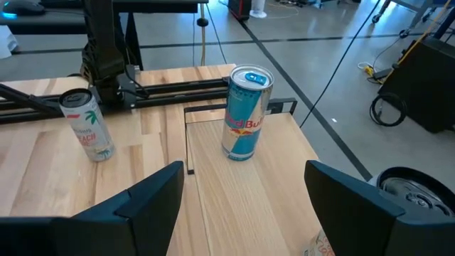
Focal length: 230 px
### quick one: does the blue-tab can located at (252, 78) move right or left to get to the white can located at (79, 107)? Return JSON.
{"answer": "left"}

### Is the white can located at (79, 107) narrow enough to fit between gripper fingers opened all the way to 3 centimetres? Return JSON.
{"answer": false}

### Is the blue-tab can located at (252, 78) narrow enough to fit between gripper fingers opened all the way to 2 centimetres? Return JSON.
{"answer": false}

